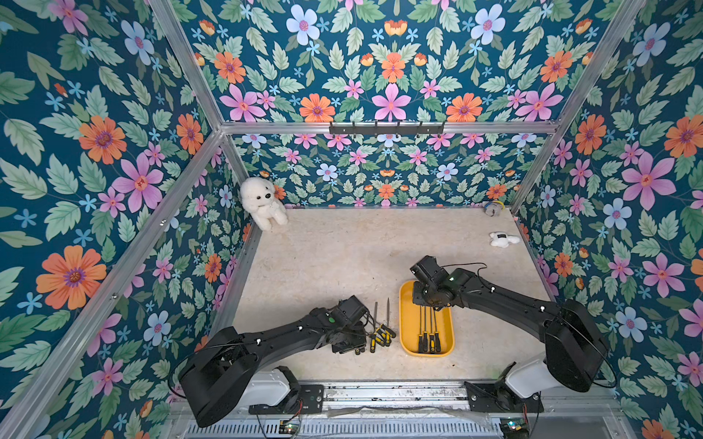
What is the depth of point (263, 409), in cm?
73.8
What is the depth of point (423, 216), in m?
1.214
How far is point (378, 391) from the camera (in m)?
0.773
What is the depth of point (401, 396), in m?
0.761
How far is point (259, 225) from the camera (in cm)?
113.6
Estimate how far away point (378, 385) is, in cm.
78.3
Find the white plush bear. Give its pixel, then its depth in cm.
(264, 209), 108.8 cm
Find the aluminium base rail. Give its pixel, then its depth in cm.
(446, 410), 73.5 cm
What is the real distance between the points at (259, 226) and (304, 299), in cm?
39.8
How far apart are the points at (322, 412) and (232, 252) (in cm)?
68.8
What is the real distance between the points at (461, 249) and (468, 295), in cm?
54.0
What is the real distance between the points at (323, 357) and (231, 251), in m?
0.572
